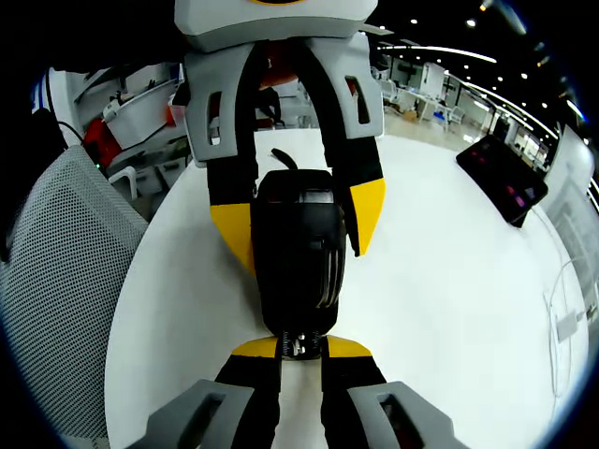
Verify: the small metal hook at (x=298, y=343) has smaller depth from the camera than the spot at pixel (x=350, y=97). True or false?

False

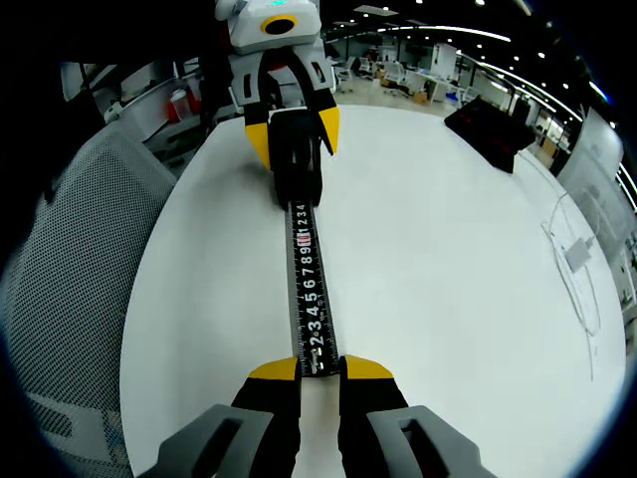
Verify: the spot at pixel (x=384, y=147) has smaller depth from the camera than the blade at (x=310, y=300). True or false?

False

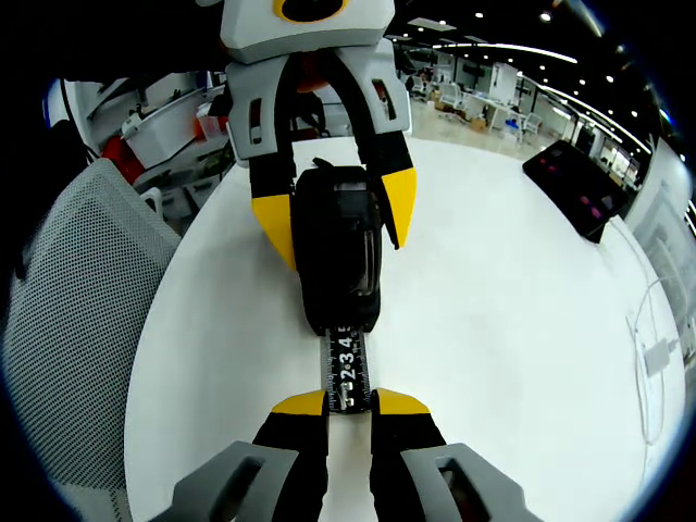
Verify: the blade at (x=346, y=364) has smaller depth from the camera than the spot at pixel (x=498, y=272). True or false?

True

